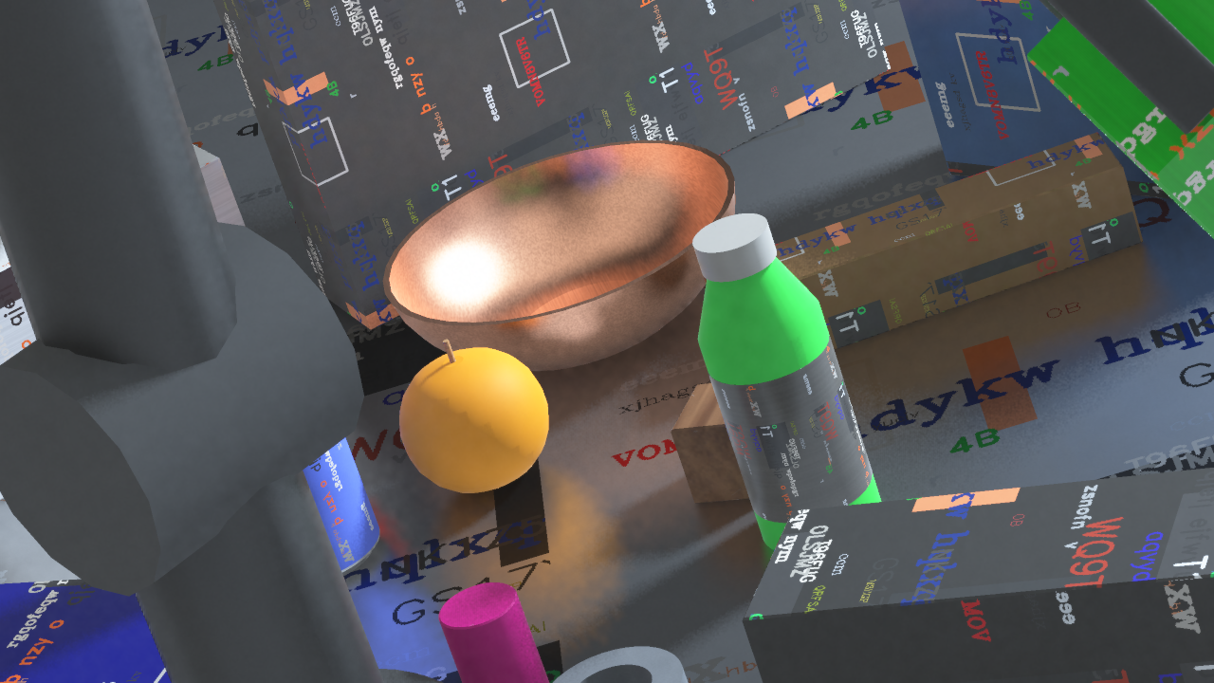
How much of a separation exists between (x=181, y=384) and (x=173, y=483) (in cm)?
3.5

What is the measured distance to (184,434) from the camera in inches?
57.15

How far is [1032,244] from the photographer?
180.1cm

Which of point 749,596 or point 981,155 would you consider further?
point 981,155

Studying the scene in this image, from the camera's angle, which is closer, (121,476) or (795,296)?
(121,476)

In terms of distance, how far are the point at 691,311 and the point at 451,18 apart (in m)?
0.180

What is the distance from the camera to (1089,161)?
5.922 feet

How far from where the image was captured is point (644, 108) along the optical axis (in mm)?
1990

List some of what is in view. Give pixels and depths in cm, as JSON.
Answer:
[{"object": "bottle", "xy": [777, 378], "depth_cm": 162.7}]

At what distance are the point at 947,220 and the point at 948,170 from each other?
0.128 metres

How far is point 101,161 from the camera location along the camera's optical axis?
1.415 m

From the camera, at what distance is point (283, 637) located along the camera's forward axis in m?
1.509

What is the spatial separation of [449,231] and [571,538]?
0.248 metres

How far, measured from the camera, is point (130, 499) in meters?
1.449

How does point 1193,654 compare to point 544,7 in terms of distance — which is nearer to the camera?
point 1193,654

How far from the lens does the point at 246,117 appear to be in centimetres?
223.7

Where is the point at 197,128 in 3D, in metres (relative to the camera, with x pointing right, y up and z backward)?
(-0.217, 0.113, -2.243)

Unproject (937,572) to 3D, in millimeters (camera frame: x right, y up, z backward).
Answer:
(115, -80, -1478)
